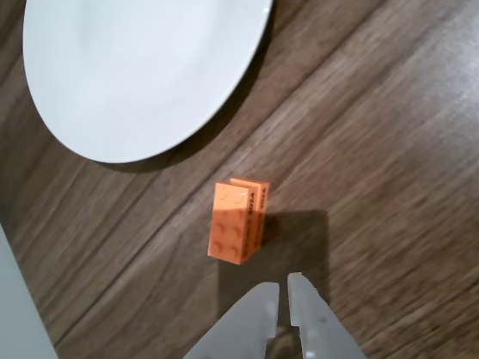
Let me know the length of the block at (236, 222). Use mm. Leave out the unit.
40

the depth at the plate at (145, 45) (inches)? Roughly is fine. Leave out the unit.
7

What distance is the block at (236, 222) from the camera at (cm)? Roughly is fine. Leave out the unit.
14

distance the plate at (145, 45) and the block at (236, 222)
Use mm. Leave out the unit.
130

